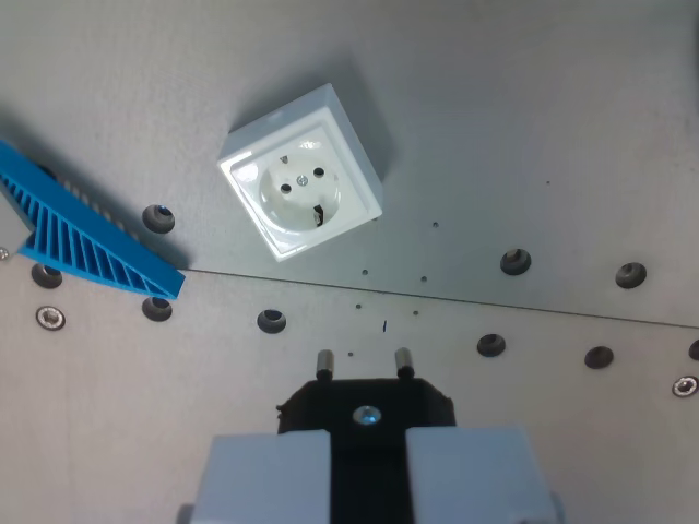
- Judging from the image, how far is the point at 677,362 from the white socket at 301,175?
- Just about 27.3 centimeters.
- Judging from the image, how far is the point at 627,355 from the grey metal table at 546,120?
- Just about 16.7 centimeters.
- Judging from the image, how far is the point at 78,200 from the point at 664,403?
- Just about 37.7 centimeters.
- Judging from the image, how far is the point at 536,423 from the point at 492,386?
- Just about 4.5 centimeters.
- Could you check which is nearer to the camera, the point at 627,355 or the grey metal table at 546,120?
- The grey metal table at 546,120, I think.
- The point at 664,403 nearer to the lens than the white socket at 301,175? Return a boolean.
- false
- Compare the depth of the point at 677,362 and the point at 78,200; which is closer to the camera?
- The nearer one is the point at 78,200.
